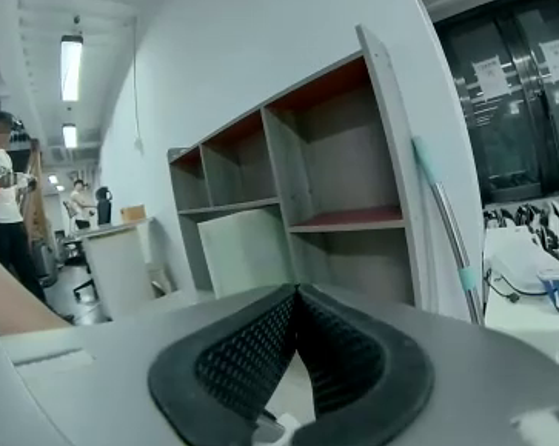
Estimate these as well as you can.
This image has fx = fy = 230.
Operator: Which has more distance from the camera: the point at column 490, row 193 or the point at column 156, row 103? Use a full sentence.
Robot: Comparing how far the point at column 156, row 103 and the point at column 490, row 193 are from the camera, the farther is the point at column 490, row 193.
Operator: Estimate the camera's range to the point at column 310, row 203. Use meters. Use a full sentence.
Robot: The picture puts the point at column 310, row 203 at a depth of 0.55 m.
Operator: Please tell me the depth of the point at column 391, row 59 as seen from the camera. Use meters. Use a full sentence.
Robot: From the lens, the point at column 391, row 59 is about 0.35 m away.
Operator: Out of the point at column 128, row 54 and the point at column 482, row 183, which one is the farther away? Use a full sentence.
Robot: Comparing the point at column 482, row 183 and the point at column 128, row 54, the more distant object is the point at column 482, row 183.
Operator: What's the distance from my viewpoint to the point at column 384, row 296? Use meters. Use a full sentence.
Robot: From where the picture was taken, the point at column 384, row 296 is about 0.52 m away.
Operator: The point at column 156, row 103 to the point at column 490, row 193, how far? Use meters. Use a full sentence.
Robot: Going straight from the point at column 156, row 103 to the point at column 490, row 193 covers 3.38 m.
Operator: Distance from the point at column 128, row 54 to the point at column 482, row 183? Use meters. Use a full sentence.
Robot: A straight line from the point at column 482, row 183 to the point at column 128, row 54 would be 4.04 m long.
